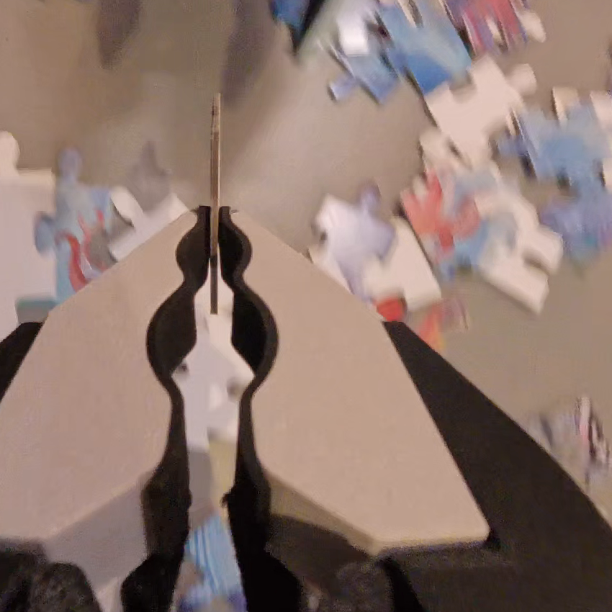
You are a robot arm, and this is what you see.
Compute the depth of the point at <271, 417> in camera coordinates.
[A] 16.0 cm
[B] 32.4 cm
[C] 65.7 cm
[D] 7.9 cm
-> [D]
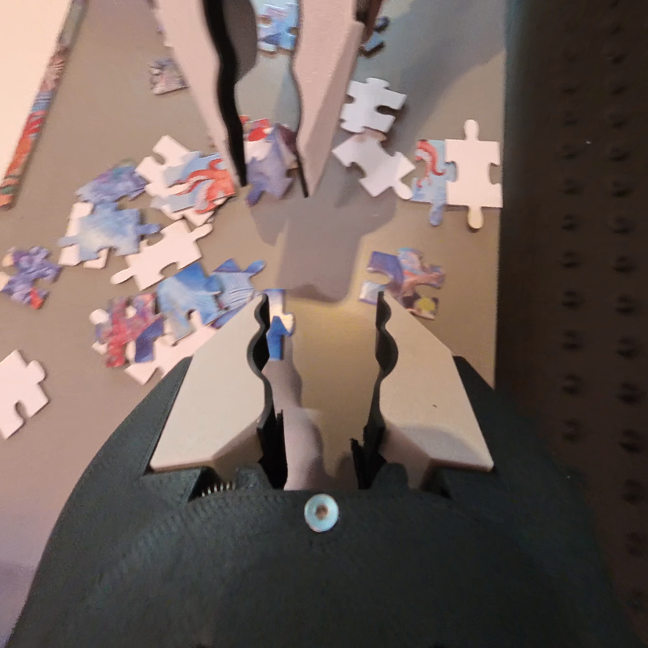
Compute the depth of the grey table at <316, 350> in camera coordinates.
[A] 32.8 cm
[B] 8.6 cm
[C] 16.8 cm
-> [C]
